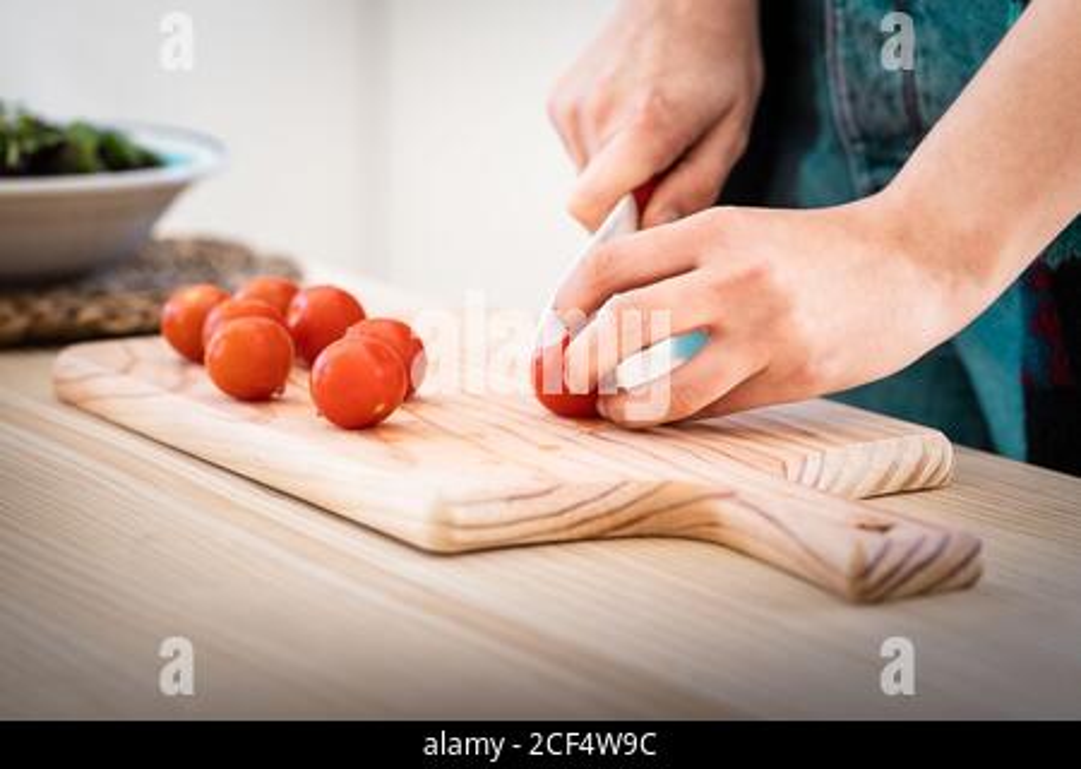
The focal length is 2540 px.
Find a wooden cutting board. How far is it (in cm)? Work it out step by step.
Pixel: (565, 469)
Endpoints: (61, 397), (976, 541)
Size in the image = √((976 - 61)² + (541 - 397)²) = 926 px
Physical size ≈ 32.1 cm
Distance from the camera = focal length · physical size / size in the image = 2540 · 32.1 / 926 = 88.0 cm
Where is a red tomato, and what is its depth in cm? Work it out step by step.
Pixel: (359, 383)
Endpoints: (315, 402), (399, 364)
Size in the image = √((399 - 315)² + (402 - 364)²) = 92 px
Physical size ≈ 3.3 cm
Distance from the camera = focal length · physical size / size in the image = 2540 · 3.3 / 92 = 91.1 cm
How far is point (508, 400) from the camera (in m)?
0.976
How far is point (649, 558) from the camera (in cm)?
83.8
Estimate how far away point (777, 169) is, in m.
1.123
